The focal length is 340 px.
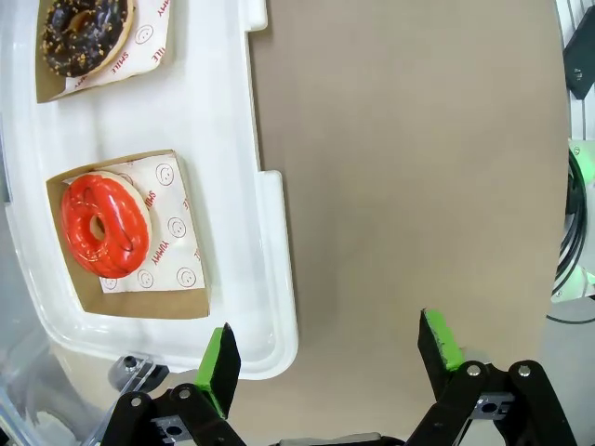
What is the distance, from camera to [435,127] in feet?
0.745

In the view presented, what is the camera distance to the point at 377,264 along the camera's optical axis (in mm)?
264

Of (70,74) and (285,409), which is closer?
(70,74)

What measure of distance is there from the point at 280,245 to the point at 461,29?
215 mm

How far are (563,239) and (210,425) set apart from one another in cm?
45.9

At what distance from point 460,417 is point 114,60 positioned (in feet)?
0.983

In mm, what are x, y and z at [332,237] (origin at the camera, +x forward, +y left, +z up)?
(261, -27, -7)

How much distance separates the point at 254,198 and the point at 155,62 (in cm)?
12.9

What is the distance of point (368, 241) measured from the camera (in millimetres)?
259

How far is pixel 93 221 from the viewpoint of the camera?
0.794 feet

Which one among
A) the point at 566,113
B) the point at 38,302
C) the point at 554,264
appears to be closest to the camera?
the point at 566,113

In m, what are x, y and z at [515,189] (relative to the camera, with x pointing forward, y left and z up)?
(0.232, -0.177, 0.031)

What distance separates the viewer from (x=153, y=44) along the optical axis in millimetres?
213

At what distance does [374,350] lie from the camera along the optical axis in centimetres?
28.9

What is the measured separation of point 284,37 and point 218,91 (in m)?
0.063

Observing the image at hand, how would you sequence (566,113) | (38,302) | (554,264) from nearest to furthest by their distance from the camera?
(566,113), (554,264), (38,302)

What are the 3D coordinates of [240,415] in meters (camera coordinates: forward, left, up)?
(0.335, 0.064, -0.212)

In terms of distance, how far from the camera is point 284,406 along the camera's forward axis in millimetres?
323

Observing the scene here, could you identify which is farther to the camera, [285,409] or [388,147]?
[285,409]

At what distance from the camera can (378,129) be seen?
0.233 meters

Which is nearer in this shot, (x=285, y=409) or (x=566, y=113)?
(x=566, y=113)

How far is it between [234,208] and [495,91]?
224mm

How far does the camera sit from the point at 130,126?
245 millimetres
